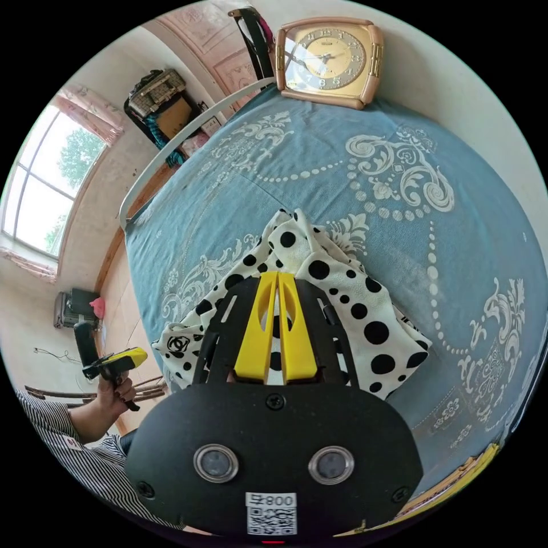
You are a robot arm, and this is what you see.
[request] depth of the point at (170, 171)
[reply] about 184.3cm
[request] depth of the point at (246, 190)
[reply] about 33.6cm
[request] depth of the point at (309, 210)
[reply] about 27.2cm
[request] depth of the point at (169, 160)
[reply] about 158.3cm
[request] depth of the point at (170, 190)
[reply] about 47.6cm
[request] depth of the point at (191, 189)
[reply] about 42.3cm
